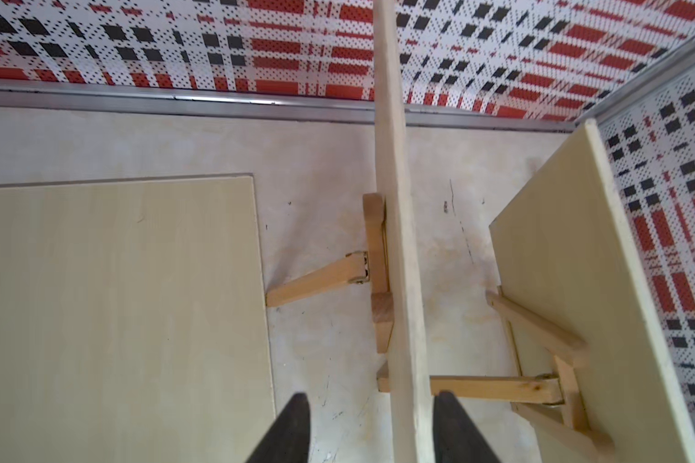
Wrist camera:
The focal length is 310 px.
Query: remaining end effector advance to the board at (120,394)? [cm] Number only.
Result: 17.3
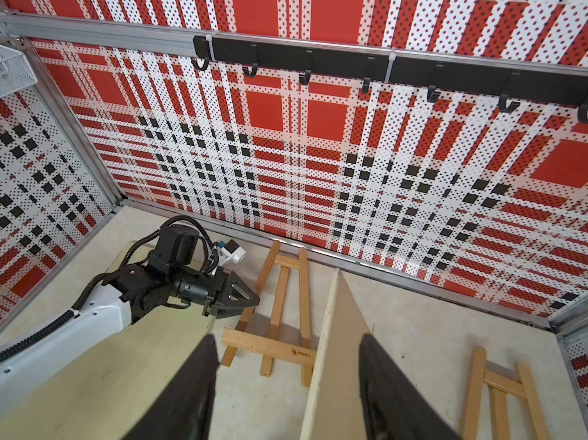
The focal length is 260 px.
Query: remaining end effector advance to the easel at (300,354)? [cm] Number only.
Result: 25.2
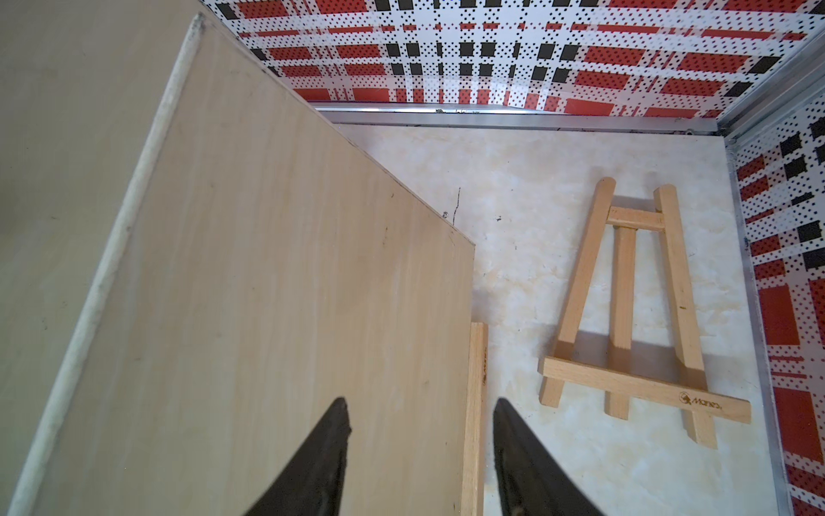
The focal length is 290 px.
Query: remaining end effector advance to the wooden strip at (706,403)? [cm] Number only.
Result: 13.5
